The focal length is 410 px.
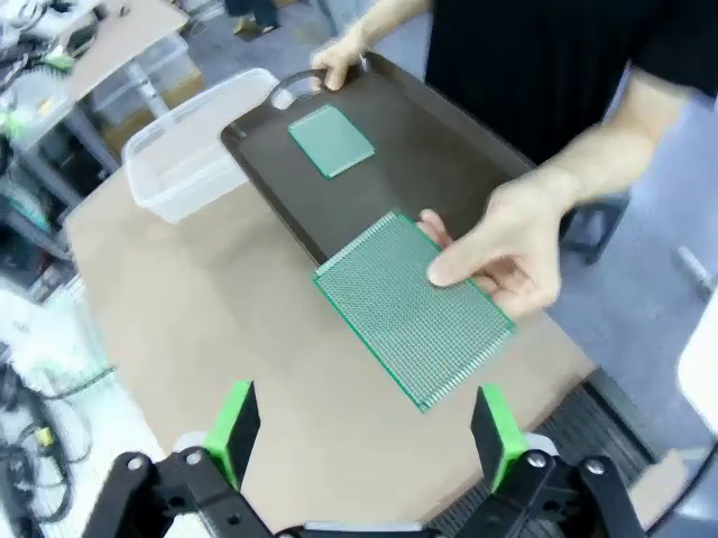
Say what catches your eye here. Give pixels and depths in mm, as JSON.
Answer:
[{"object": "PCB", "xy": [410, 308], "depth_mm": 288}]

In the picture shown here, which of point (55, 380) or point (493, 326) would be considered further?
point (55, 380)

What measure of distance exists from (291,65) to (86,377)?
208.7cm

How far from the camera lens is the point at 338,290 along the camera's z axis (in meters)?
0.299

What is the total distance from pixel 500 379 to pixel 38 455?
1.011 metres

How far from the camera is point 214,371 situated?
1.926 ft

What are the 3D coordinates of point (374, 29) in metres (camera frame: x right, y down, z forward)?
(0.022, -0.383, 0.528)

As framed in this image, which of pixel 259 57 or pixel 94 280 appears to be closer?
pixel 94 280

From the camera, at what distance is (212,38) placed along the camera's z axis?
242.7cm

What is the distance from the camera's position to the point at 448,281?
11.00 inches

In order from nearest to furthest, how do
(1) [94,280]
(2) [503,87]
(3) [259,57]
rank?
(2) [503,87] → (1) [94,280] → (3) [259,57]

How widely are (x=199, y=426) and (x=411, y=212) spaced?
44.1 cm

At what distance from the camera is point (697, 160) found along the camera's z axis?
1.635m

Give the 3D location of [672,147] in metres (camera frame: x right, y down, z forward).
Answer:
(1.771, -0.761, 1.685)

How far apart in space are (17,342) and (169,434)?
468mm

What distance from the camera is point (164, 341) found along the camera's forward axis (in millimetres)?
615

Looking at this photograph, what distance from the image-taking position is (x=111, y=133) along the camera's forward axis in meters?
1.647

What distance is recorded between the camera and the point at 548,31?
37.3 cm
